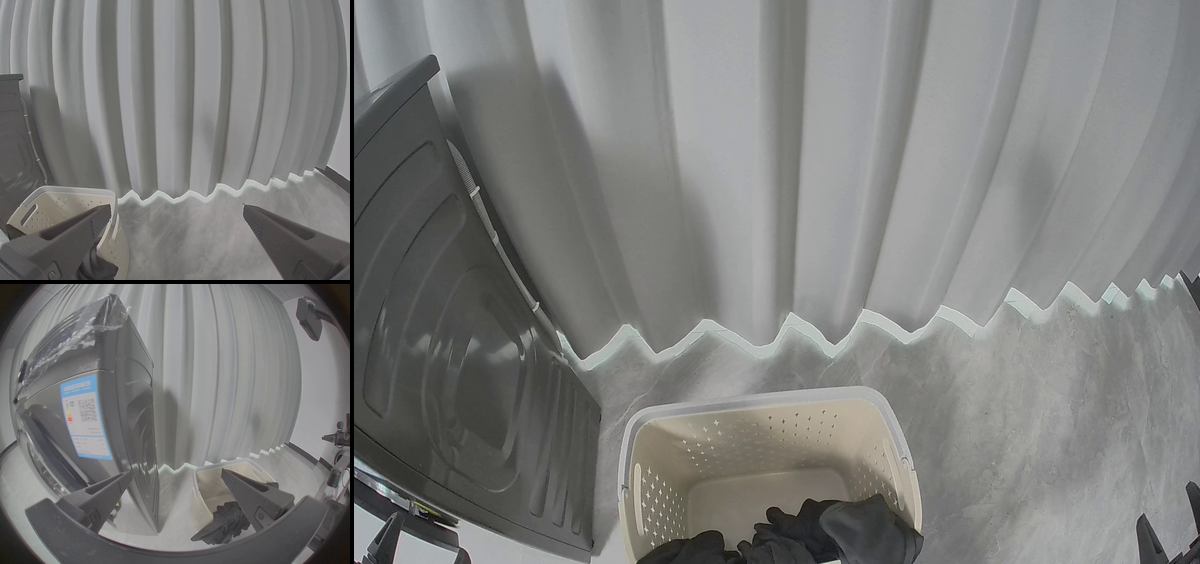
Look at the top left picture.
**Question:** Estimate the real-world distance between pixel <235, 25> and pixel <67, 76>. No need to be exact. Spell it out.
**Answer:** ninety-four centimetres

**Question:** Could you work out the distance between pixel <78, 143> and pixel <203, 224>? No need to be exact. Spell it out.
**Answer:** eighty-four centimetres

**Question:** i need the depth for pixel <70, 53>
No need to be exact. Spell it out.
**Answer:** fifty-six centimetres

